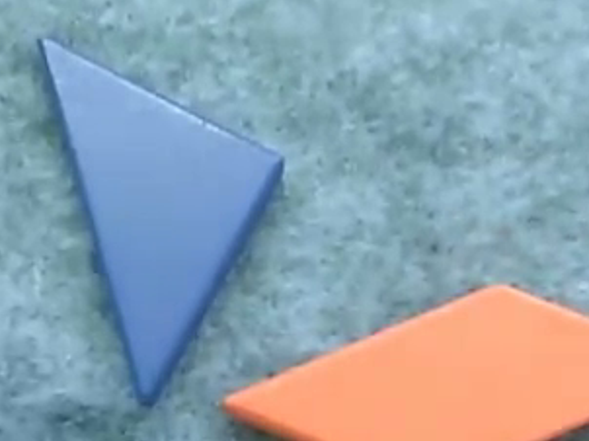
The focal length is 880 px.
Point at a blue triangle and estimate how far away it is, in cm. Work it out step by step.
Location: (157, 196)
Edges: (90, 223), (282, 170)
Size in the image = √((282 − 90)² + (223 − 170)²) = 199 px
Physical size ≈ 3.4 cm
Distance from the camera = focal length × physical size ÷ size in the image = 880 × 3.4 ÷ 199 = 15.0 cm
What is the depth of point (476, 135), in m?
0.16
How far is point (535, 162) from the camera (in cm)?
16.0
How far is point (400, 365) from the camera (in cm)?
14.4
